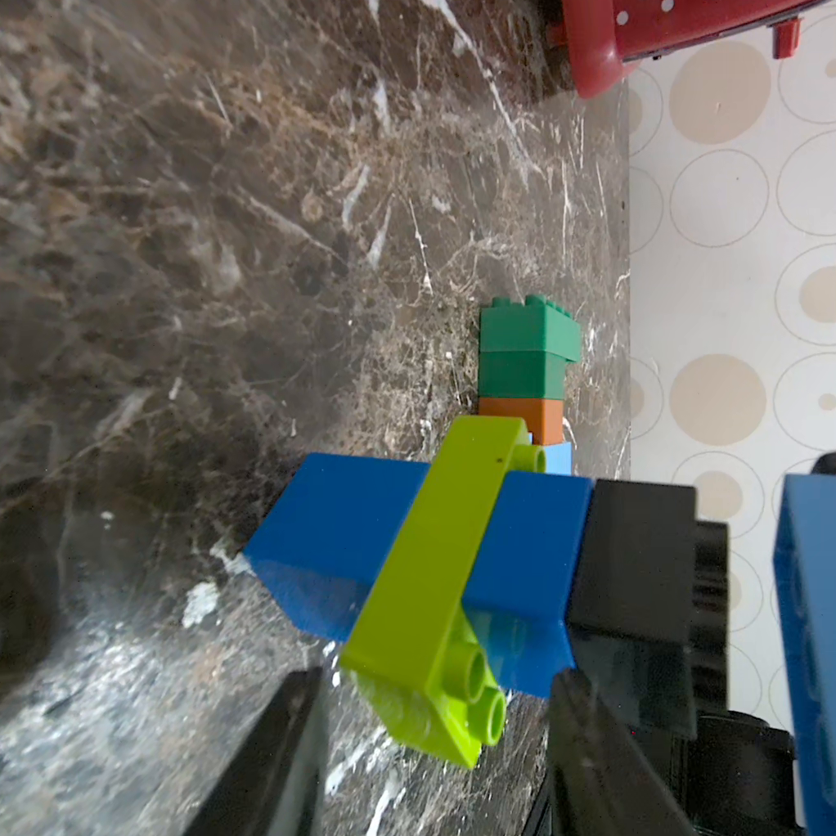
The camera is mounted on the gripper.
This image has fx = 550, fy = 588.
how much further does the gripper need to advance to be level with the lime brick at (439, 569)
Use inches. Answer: 0.7 in
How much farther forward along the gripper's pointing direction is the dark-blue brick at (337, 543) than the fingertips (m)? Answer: 0.034 m
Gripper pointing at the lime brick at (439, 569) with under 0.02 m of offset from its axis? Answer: yep
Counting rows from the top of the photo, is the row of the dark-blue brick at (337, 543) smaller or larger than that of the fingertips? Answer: smaller
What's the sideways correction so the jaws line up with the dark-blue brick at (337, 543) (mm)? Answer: 22 mm to the left
